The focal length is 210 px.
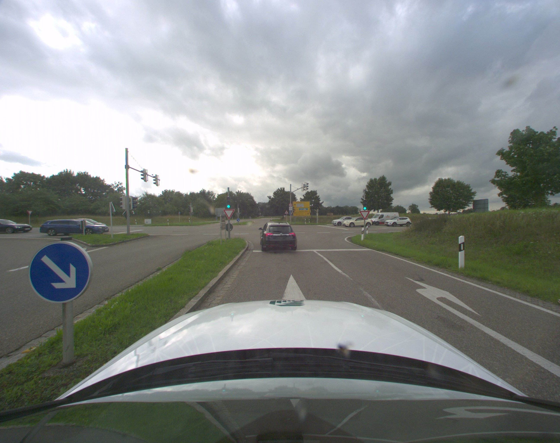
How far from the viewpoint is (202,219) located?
62.4 metres

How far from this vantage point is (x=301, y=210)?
40.5 m

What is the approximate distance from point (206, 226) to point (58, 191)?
4825 cm

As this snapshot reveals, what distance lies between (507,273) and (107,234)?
80.7ft

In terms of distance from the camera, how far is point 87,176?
5756 centimetres

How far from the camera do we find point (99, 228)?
20257 mm

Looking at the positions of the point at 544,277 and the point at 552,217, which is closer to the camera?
the point at 544,277

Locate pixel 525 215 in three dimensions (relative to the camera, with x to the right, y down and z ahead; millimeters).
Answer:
(10082, -216, 8761)

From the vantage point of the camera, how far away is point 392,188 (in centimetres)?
4988

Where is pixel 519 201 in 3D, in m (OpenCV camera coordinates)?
(59.08, -4.67, 52.43)

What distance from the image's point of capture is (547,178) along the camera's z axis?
12.6 m

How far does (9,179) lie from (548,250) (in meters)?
83.2

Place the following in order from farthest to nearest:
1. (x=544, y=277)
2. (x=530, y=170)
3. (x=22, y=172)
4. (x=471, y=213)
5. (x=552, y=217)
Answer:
(x=22, y=172), (x=530, y=170), (x=471, y=213), (x=552, y=217), (x=544, y=277)

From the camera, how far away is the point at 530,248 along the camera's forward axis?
7131 millimetres

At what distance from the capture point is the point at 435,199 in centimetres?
5346

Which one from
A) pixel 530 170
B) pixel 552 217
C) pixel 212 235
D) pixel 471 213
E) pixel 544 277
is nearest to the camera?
pixel 544 277

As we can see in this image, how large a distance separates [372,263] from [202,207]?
65826 millimetres

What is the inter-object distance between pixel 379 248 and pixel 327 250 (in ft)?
8.96

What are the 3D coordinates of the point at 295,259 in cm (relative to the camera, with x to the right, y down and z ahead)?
(48, 155, 845)

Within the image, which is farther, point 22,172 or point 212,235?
point 22,172

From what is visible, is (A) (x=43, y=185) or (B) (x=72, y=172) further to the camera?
(B) (x=72, y=172)

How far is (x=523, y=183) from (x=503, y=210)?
6312 millimetres

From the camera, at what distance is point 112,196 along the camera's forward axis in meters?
51.8
